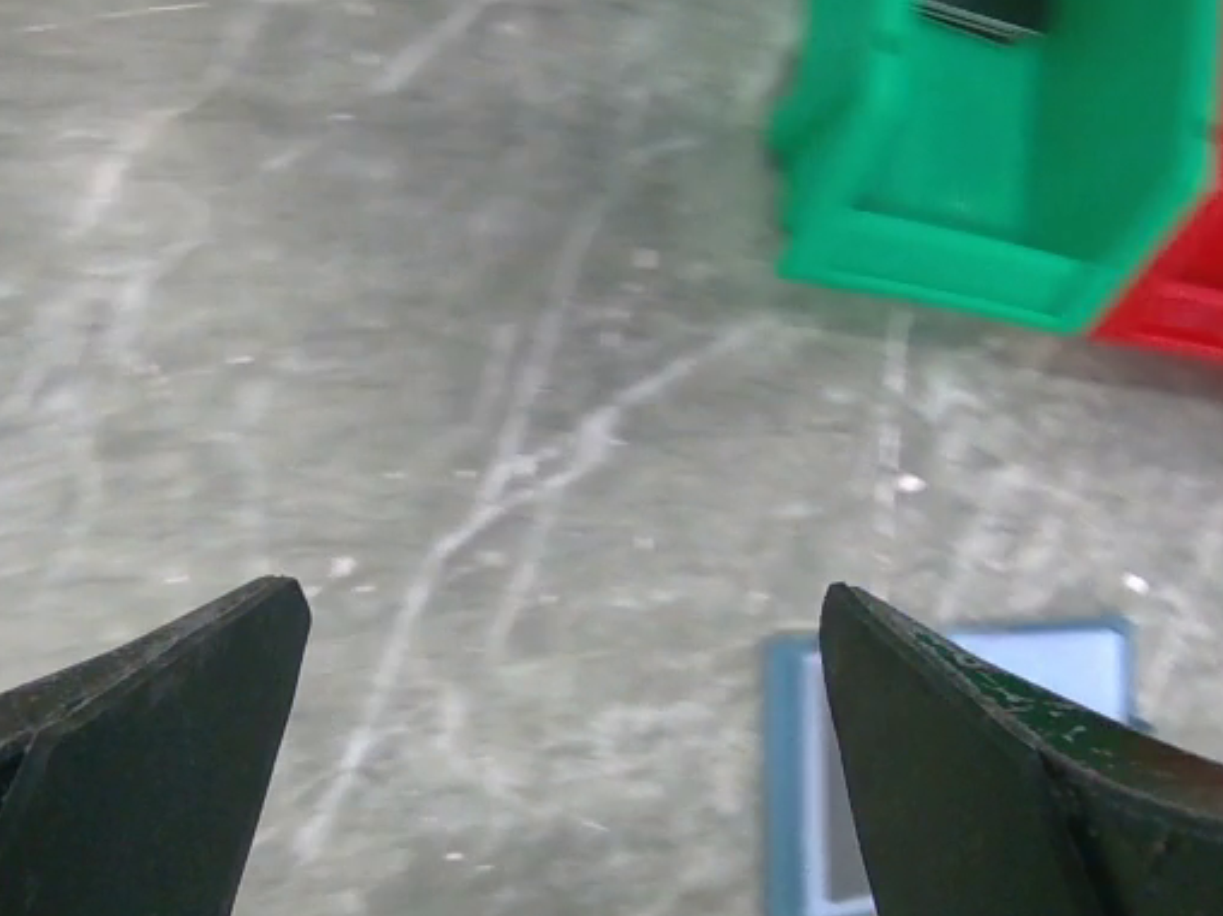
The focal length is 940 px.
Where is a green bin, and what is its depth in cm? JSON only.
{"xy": [998, 179], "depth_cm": 35.9}
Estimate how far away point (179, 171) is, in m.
0.287
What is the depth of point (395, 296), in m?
0.304
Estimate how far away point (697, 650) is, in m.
0.331
